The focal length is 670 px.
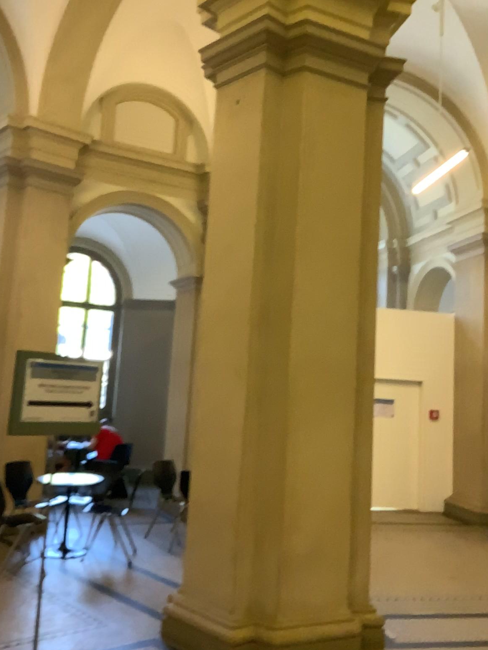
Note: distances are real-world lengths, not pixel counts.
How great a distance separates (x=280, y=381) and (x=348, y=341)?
2.15ft

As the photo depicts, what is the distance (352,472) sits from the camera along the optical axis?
4.86 meters

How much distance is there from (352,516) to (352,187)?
7.69 ft

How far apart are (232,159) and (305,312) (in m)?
1.21

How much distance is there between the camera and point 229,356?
180 inches

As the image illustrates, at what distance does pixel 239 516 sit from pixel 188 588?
0.58m

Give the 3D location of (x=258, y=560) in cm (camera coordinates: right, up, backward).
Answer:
(9, -152, -443)

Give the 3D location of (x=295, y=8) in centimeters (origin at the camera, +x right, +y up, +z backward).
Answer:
(37, 226, -472)

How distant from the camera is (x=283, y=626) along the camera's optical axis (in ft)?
14.3

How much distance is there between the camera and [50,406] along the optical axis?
11.1ft

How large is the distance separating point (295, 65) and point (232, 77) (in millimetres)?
454

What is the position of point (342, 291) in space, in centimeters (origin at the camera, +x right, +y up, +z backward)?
(70, 24, -479)

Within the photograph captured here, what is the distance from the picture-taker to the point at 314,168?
4.67 m

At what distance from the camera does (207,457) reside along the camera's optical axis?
4591 millimetres

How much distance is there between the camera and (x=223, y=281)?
4.68 meters

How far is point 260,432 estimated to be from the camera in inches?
178

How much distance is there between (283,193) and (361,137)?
818mm

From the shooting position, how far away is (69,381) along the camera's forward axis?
3394 mm
